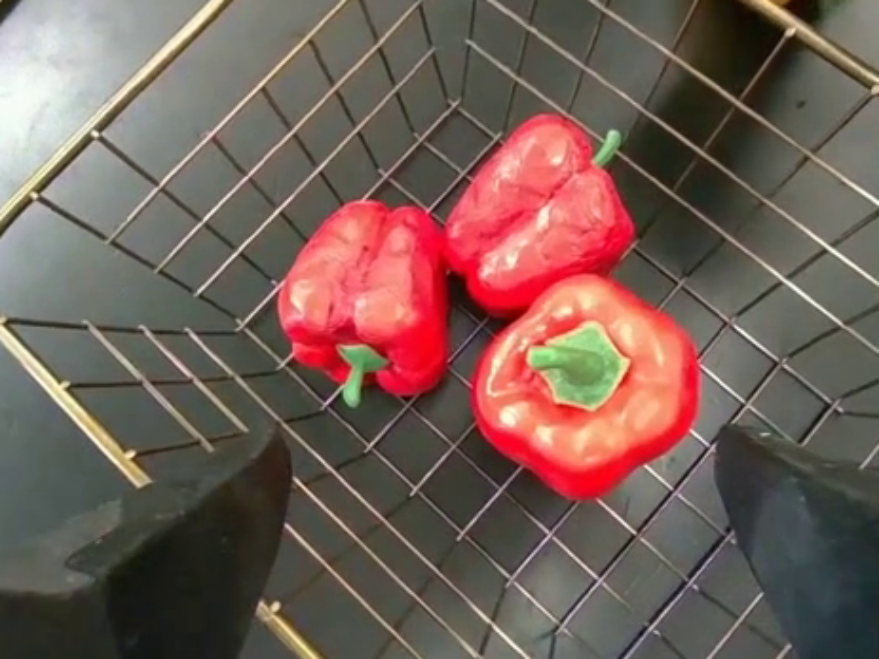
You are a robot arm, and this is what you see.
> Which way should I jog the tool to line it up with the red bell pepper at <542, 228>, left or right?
right
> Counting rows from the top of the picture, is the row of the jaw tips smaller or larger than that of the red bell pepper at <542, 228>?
larger
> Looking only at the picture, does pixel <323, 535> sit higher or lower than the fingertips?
lower
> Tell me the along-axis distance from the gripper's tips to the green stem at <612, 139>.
approximately 16.9 cm
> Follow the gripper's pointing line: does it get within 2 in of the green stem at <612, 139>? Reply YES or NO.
NO
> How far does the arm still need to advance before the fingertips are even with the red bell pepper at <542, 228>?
approximately 13.8 cm
